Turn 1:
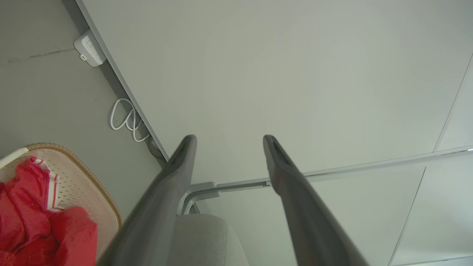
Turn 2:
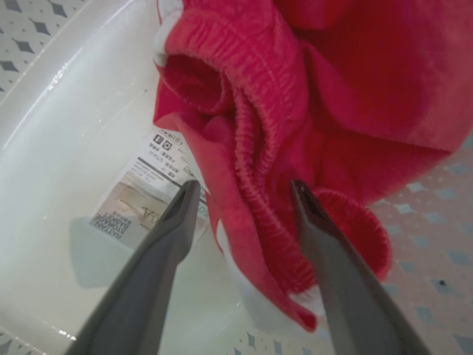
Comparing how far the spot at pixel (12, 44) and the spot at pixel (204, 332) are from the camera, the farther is the spot at pixel (204, 332).
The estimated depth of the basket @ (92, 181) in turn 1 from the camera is 38.2 centimeters.
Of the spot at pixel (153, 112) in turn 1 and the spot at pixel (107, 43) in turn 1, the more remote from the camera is the spot at pixel (153, 112) in turn 1.
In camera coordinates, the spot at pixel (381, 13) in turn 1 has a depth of 50.1 centimeters.
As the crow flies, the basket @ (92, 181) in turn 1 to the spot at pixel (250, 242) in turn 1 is 116.0 centimeters.
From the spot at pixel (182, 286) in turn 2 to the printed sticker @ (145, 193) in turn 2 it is 6.7 centimeters.
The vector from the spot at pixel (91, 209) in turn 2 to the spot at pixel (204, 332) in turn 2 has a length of 11.1 centimeters.
